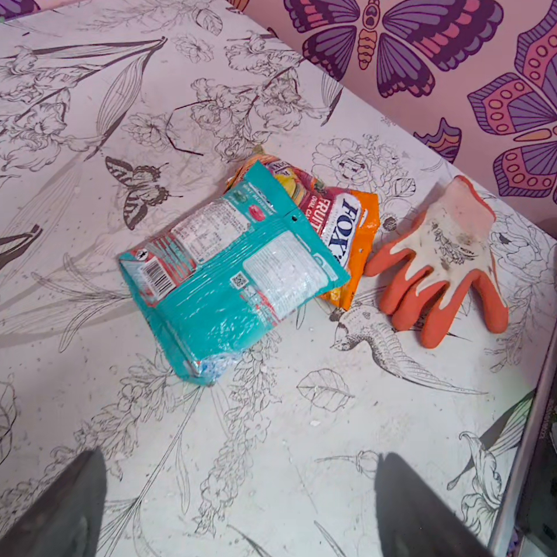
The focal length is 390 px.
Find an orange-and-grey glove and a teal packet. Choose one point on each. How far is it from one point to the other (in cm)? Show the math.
Orange-and-grey glove: pixel (445, 255), depth ≈ 41.6 cm
Teal packet: pixel (223, 275), depth ≈ 33.0 cm
Difference in the image plane ≈ 23.3 cm
Depth difference = 41.6 − 33.0 = 8.6 cm
Distance = √(difference in the image plane² + depth difference²) = √(23.3² + 8.6²) = 24.8 cm
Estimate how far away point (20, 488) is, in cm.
25.4
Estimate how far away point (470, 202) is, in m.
0.473
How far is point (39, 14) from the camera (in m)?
0.521
